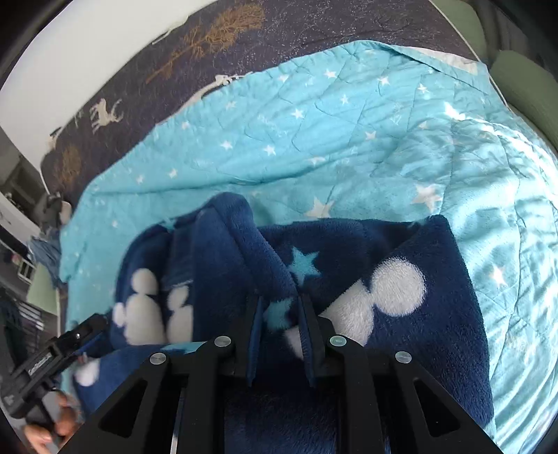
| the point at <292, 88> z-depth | 13.9 in |
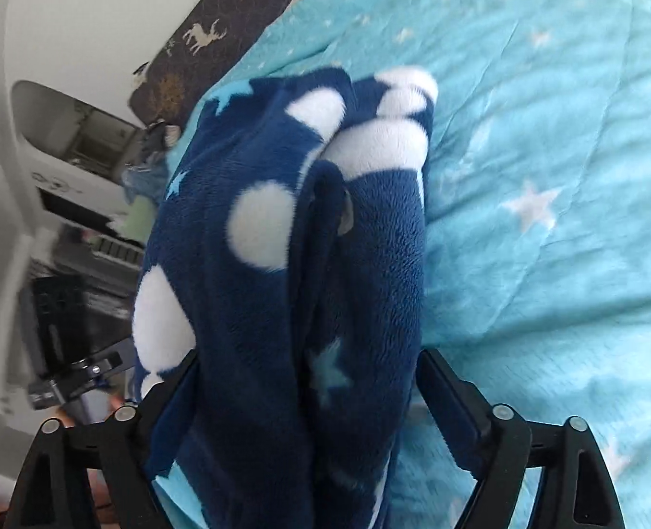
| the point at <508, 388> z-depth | 3.6 in |
